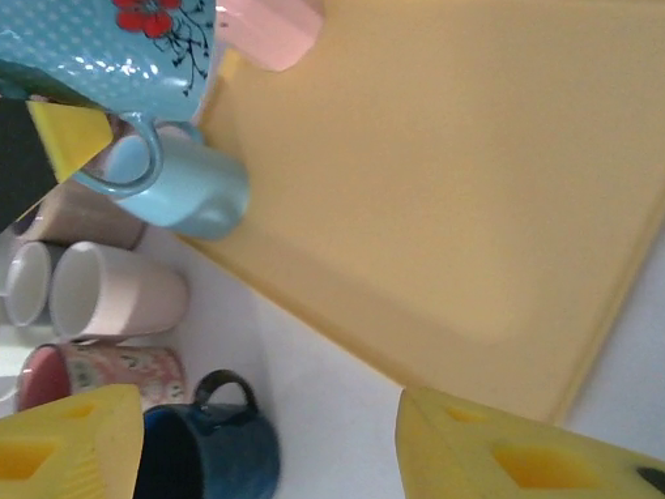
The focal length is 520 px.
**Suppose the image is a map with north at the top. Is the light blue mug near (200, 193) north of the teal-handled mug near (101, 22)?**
no

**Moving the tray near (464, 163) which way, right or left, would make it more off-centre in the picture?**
right

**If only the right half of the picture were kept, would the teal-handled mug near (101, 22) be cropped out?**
yes

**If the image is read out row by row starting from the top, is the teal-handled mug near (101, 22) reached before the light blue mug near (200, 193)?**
yes

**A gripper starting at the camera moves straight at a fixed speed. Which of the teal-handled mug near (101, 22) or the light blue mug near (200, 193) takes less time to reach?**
the teal-handled mug

